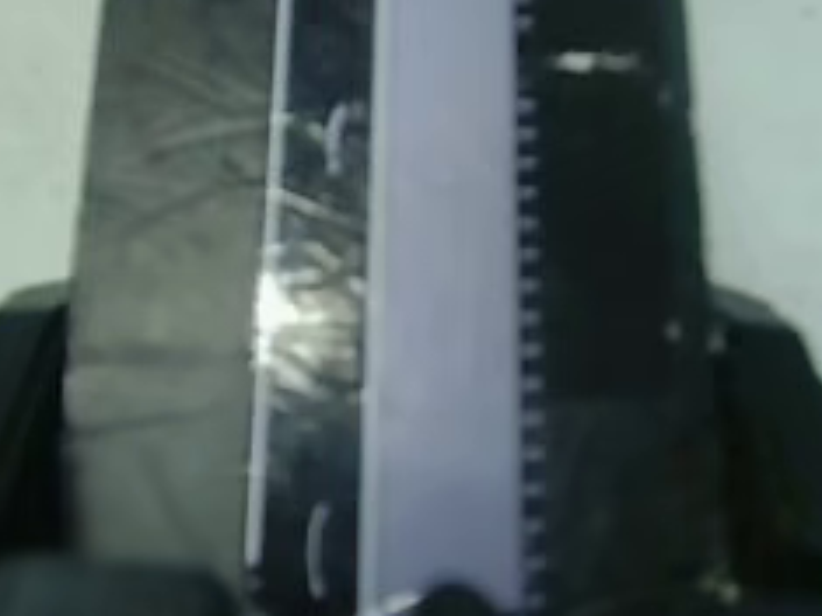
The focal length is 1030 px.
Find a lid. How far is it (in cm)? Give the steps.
Location: (383, 145)
Edges: (85, 169), (694, 169)
Span in the image = 694 - 85 = 609 px
Actual span ≈ 5.9 cm
Distance = focal length · actual span / span in the image = 1030 · 5.9 / 609 = 10.0 cm
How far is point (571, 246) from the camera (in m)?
0.098
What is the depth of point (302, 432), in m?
0.089
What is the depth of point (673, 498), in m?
0.091
